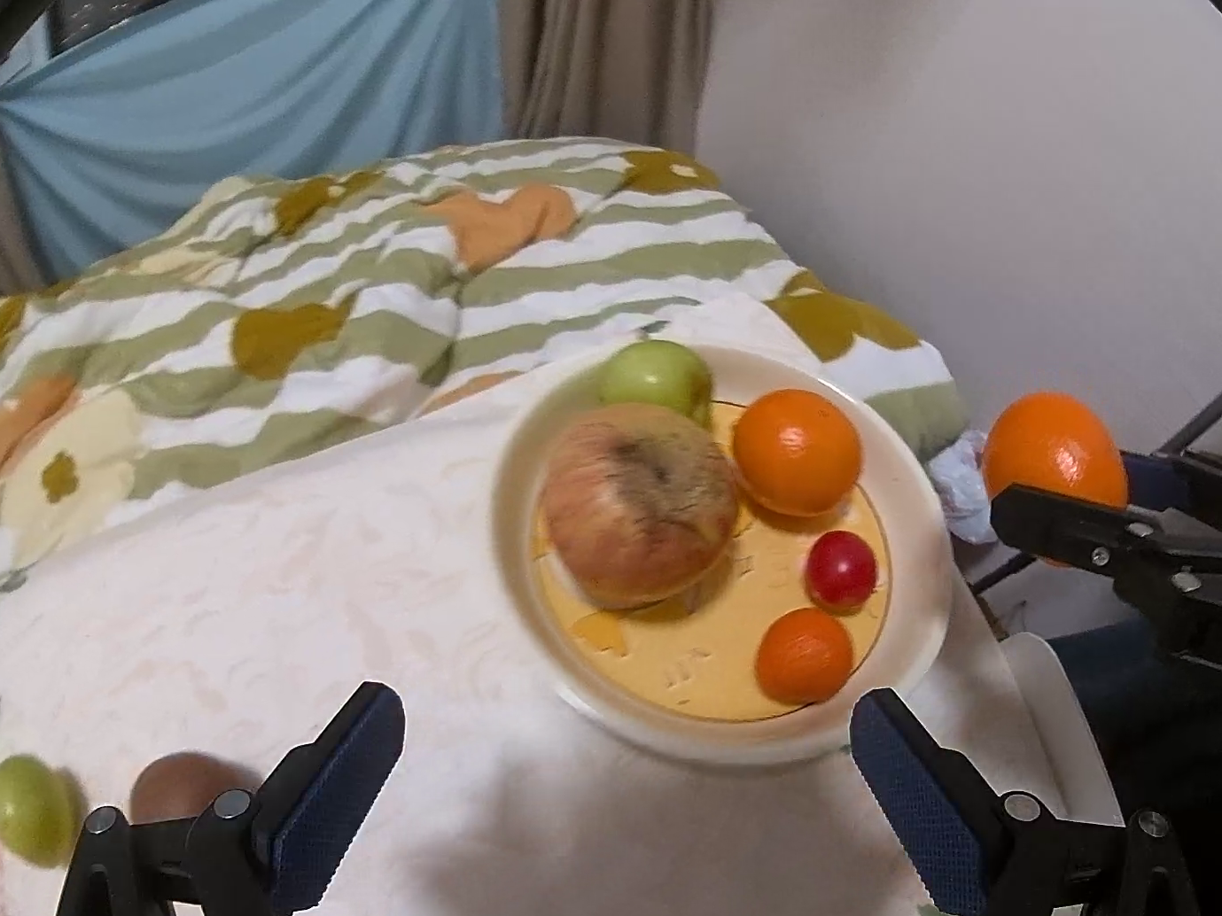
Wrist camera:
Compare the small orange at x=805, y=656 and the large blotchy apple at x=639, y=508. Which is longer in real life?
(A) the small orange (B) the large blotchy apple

B

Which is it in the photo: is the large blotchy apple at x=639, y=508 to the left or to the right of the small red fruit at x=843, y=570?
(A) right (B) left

B

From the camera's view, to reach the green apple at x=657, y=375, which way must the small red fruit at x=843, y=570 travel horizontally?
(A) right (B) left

B

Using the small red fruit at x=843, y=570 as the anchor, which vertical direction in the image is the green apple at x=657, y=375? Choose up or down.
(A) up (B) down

A

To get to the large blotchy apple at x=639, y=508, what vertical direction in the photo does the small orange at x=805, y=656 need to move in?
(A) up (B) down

A

